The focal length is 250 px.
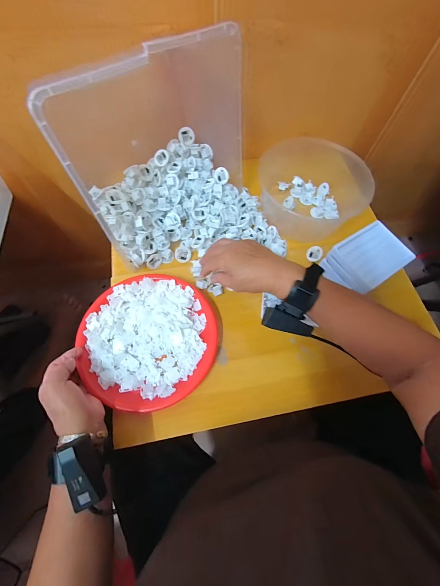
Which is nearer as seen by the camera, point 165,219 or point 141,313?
point 141,313

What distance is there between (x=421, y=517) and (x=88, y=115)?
2.255ft

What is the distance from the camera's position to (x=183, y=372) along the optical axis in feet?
1.356

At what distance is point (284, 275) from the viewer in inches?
13.74

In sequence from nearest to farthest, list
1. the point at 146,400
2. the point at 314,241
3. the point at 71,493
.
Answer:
the point at 71,493 < the point at 146,400 < the point at 314,241

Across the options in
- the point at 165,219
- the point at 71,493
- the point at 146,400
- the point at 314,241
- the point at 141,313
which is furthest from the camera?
the point at 314,241

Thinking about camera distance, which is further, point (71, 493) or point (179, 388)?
point (179, 388)

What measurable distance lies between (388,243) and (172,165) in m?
0.453

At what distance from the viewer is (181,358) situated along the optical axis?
425 millimetres

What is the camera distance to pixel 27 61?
432mm

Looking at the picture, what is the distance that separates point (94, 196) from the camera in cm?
48.2

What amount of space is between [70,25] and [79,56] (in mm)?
38

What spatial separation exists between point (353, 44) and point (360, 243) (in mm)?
420

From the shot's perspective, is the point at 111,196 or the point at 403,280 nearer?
the point at 111,196

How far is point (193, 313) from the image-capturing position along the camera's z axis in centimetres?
46.0

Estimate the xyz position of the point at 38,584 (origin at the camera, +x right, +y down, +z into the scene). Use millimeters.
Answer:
(-181, 291, 254)

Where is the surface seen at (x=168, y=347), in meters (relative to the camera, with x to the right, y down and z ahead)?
(-0.087, 0.093, 0.431)

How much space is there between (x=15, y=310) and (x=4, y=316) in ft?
0.115

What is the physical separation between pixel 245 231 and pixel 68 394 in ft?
1.355

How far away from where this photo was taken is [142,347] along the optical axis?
1.411 ft

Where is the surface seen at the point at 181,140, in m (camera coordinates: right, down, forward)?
(-0.081, -0.322, 0.536)

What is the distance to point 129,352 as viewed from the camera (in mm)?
426

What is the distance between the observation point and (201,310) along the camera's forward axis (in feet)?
1.494
